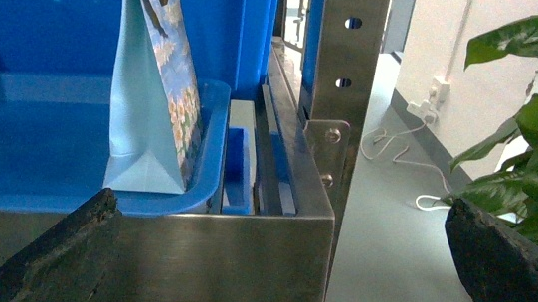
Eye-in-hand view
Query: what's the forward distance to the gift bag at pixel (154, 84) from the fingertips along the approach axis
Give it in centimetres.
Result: Roughly 16.0 cm.
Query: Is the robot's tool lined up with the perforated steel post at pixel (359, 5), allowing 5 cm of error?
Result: No.
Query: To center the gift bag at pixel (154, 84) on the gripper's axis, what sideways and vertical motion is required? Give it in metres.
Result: Left: 0.072 m, down: 0.046 m.
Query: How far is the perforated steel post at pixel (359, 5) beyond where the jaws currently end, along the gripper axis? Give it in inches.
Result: Roughly 8.5 in.
